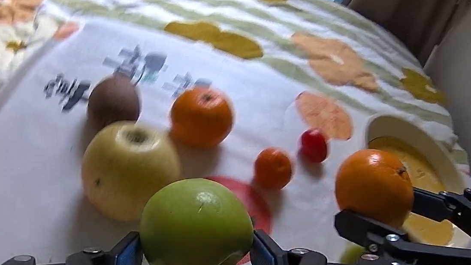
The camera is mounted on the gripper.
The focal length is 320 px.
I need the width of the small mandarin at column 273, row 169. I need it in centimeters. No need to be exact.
About 4 cm.
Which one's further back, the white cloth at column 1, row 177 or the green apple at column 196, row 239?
The white cloth.
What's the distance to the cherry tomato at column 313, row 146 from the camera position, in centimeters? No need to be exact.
About 31 cm.
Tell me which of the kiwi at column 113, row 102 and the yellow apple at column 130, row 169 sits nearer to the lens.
The yellow apple.
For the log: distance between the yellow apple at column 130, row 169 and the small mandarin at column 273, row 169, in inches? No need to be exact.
About 5 in.
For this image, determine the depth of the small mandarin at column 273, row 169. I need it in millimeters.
About 273 mm.
